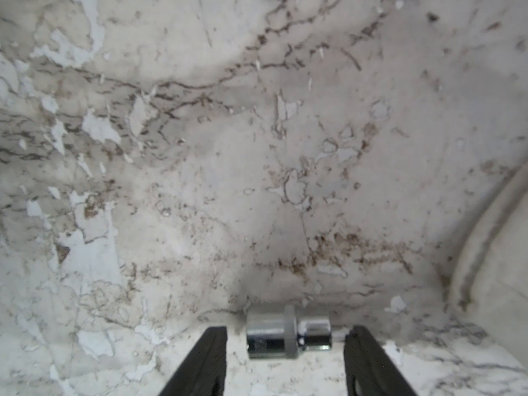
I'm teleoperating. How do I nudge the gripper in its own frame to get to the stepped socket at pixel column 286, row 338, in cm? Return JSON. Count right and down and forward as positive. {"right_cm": 0.2, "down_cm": -0.4, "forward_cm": -0.1}
